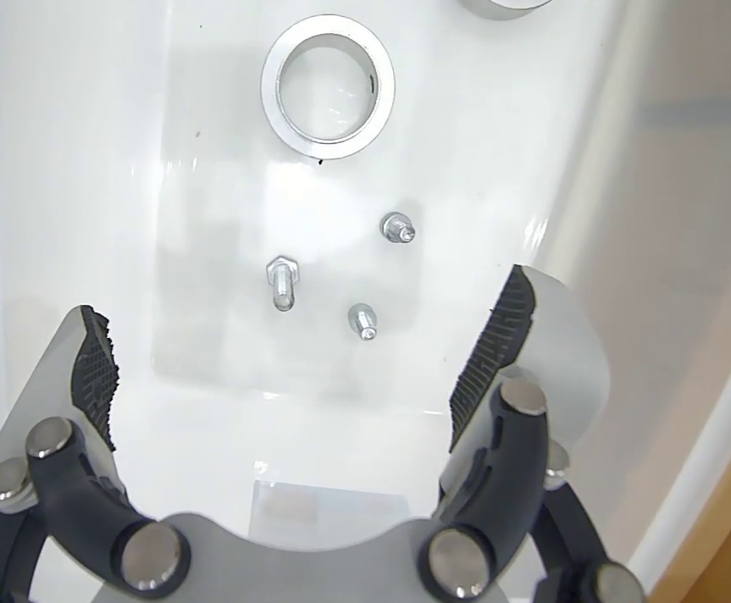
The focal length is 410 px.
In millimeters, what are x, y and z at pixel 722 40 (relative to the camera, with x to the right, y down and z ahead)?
(121, -87, 135)

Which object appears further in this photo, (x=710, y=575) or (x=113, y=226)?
(x=710, y=575)

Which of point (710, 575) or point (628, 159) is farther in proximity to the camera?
point (710, 575)

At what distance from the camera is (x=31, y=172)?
5.67 inches

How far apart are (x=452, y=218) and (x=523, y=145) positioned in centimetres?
4.3

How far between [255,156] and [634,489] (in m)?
0.179

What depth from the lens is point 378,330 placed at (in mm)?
196

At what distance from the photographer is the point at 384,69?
143 mm

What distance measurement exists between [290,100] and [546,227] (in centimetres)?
12.6

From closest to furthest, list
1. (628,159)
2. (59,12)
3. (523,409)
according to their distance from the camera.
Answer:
(523,409), (59,12), (628,159)

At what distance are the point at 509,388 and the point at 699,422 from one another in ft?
0.250

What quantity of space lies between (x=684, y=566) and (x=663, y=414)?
0.886 feet

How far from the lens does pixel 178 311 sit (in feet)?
0.577

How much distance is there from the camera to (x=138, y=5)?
132 millimetres

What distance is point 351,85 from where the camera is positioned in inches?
6.09

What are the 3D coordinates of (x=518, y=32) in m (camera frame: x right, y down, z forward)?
(0.060, -0.106, 0.159)

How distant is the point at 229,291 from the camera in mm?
177

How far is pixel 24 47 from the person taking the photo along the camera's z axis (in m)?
0.128

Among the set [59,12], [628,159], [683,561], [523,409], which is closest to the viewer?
[523,409]

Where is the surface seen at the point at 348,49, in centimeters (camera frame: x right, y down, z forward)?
(-0.7, -9.5, 14.6)

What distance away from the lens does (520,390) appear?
0.284 feet

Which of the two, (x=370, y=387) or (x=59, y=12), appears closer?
(x=59, y=12)

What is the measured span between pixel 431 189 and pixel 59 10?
6.29 inches
